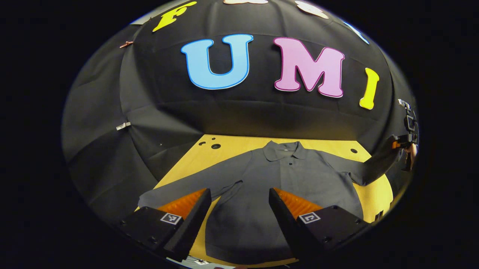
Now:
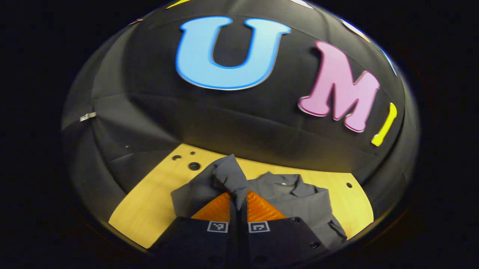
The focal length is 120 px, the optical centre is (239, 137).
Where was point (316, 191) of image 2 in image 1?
[318, 154]
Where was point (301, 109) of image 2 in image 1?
[278, 89]
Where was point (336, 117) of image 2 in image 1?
[309, 89]
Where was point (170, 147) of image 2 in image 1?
[196, 139]
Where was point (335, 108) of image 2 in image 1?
[305, 82]
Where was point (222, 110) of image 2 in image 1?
[227, 101]
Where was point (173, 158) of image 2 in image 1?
[199, 144]
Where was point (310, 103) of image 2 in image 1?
[283, 83]
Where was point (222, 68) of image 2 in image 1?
[219, 75]
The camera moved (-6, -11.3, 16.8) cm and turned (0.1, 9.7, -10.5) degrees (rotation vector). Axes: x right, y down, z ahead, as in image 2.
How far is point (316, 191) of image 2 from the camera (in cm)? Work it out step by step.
Match in image 1: (318, 154)
Lens distortion: too large to triangulate
Depth by eye: about 40.1 cm
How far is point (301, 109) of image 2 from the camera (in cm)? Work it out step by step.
Match in image 1: (278, 89)
Lens distortion: too large to triangulate
Depth by eye: about 32.9 cm
